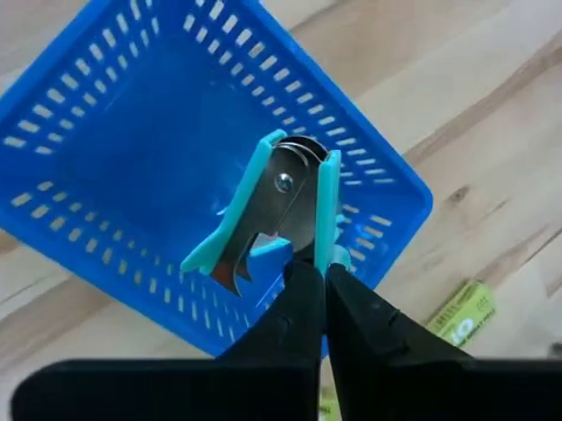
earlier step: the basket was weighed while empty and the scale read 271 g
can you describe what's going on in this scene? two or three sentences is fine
a blue plastic basket with slotted sides sits on a light wood-look surface, with a metal hand tool with turquoise handles in view over it. a dark gripper reaches in from the bottom of the view. there's also a yellow-green item with a printed label off to the lower right.
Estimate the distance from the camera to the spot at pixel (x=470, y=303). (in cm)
roughly 28.0 cm
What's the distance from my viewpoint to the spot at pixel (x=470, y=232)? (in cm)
roughly 29.0 cm
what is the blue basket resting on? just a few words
a light wood-look surface
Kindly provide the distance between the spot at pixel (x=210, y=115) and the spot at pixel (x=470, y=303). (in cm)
roughly 23.0 cm
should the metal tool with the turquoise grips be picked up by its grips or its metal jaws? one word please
grips
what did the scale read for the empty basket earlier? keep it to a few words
271 g
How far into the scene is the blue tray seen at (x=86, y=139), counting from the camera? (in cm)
roughly 19.4 cm
